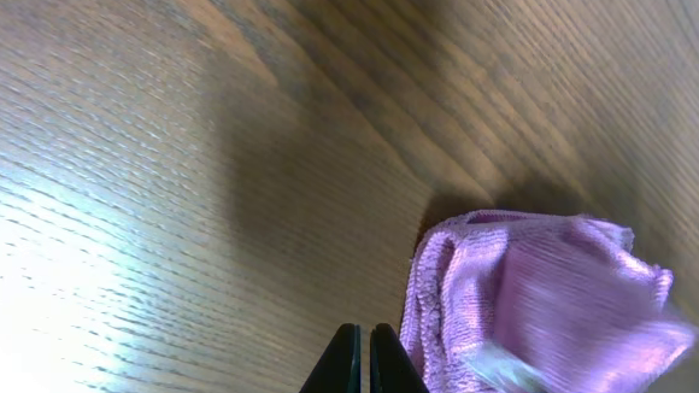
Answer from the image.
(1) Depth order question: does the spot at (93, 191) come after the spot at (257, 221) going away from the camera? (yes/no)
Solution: no
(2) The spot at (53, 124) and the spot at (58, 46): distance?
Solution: roughly 0.027 m
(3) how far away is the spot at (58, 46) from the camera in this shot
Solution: The depth is 0.138 m.
